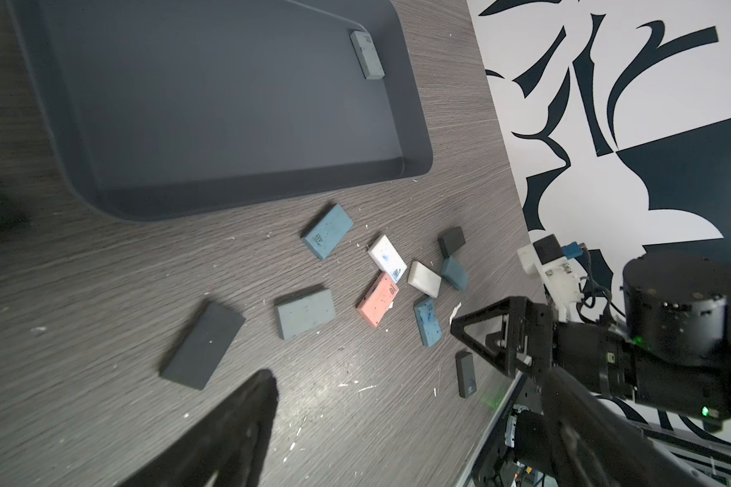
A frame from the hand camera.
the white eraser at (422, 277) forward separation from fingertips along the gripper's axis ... 0.20 metres.
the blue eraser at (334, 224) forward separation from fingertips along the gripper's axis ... 0.16 metres.
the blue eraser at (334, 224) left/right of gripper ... Left.
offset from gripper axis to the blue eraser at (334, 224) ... 0.06 metres left and 0.02 metres down.
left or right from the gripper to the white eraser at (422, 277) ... Right.
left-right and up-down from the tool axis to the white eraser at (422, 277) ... 0.02 metres right and 0.11 metres down.
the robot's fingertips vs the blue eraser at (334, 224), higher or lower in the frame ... Lower.
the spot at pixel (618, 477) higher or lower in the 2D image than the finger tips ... Lower.
